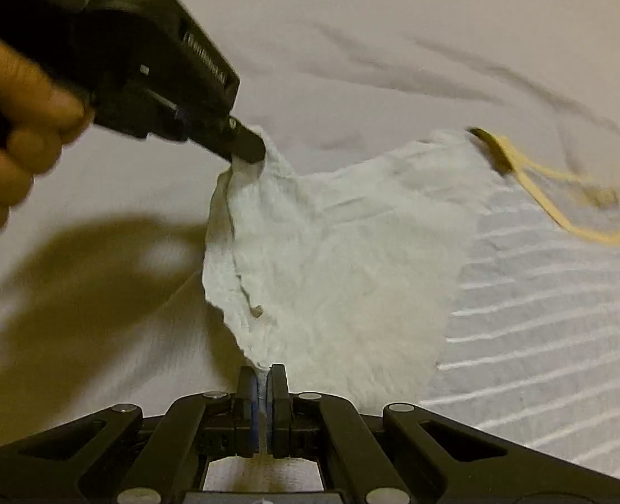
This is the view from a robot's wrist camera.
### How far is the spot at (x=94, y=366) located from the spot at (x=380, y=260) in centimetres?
About 18.0 centimetres, straight-line.

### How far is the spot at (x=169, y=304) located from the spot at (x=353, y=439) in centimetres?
About 18.4 centimetres, straight-line.

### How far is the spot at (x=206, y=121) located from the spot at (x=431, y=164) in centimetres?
About 18.2 centimetres, straight-line.

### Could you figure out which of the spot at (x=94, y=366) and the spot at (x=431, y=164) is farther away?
Looks like the spot at (x=431, y=164).

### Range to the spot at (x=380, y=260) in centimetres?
Roughly 24.9 centimetres from the viewpoint.

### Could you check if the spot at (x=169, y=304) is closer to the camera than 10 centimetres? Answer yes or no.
no

